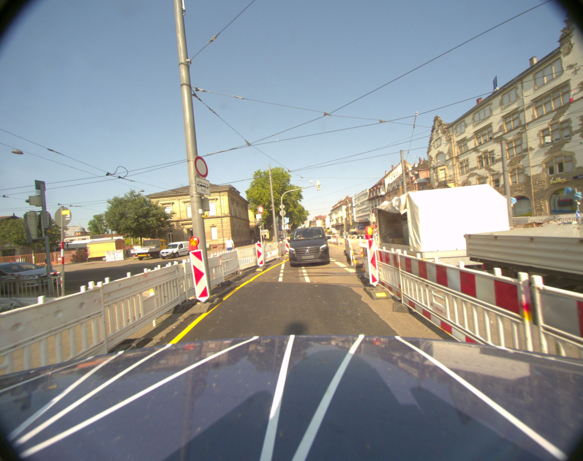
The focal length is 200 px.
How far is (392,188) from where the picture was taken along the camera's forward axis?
60461 mm

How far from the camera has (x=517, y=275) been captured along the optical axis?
2828 mm

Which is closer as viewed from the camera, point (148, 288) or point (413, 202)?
point (148, 288)

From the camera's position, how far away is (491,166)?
100ft

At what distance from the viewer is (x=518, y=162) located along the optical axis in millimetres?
26925

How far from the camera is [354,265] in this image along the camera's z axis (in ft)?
30.2

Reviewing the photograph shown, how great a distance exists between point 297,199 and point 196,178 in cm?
4051

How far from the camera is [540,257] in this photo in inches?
102

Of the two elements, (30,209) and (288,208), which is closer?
(30,209)

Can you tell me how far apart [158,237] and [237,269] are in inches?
1057

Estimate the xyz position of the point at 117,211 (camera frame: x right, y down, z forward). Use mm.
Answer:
(-20877, -2502, 24342)

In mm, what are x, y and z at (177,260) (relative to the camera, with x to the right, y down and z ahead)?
(-11908, 2882, 21154)

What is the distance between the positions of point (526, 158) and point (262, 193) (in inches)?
1535

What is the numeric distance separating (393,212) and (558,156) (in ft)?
105

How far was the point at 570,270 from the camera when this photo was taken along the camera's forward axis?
2292mm

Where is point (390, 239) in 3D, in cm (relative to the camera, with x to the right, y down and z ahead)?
(392, 26, 818)

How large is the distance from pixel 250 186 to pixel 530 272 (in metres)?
52.2

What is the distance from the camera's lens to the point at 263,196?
42.9 m

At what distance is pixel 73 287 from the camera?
1038 centimetres

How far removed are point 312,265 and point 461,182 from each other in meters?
40.0

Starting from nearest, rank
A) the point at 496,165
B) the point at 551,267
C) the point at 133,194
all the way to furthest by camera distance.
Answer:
the point at 551,267 < the point at 133,194 < the point at 496,165

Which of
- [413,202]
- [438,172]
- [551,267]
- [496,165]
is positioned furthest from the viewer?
[438,172]

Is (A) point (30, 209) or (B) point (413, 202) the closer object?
(B) point (413, 202)
